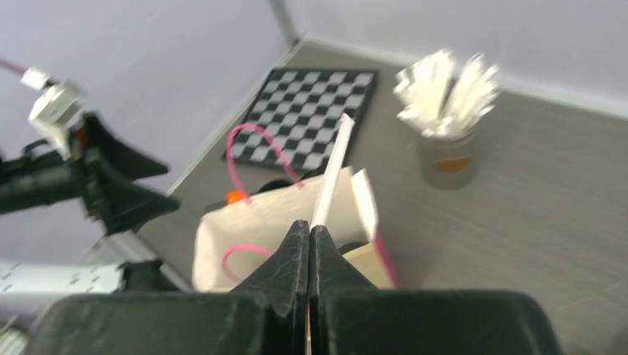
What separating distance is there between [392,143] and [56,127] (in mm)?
594

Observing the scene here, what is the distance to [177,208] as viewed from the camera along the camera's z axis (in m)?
0.447

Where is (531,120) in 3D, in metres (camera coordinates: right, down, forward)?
(0.425, -0.112, 0.697)

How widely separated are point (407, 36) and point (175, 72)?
0.565m

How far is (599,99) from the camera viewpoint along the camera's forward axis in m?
0.671

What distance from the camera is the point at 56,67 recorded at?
0.702m

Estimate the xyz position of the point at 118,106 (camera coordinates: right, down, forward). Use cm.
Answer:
(-44.2, -16.0, 81.6)

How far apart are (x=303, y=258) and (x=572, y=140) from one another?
73.2cm

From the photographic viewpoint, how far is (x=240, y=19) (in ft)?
3.174

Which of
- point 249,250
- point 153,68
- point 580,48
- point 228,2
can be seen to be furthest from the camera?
point 228,2

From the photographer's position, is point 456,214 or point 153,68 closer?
point 456,214

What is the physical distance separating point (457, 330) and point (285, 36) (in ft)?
3.813

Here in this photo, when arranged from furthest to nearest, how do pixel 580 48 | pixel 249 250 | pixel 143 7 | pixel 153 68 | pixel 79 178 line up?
pixel 153 68
pixel 143 7
pixel 580 48
pixel 249 250
pixel 79 178

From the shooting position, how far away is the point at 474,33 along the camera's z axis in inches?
28.94

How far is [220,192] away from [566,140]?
724 mm

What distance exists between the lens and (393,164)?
2.445 feet

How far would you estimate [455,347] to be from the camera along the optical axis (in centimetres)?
3.0

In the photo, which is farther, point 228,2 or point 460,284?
point 228,2

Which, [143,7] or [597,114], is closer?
[597,114]

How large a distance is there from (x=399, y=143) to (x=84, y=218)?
2.471 feet

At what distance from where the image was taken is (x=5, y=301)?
549mm

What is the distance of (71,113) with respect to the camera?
377 mm

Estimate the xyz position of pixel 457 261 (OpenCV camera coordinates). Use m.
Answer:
(0.243, 0.143, 0.603)
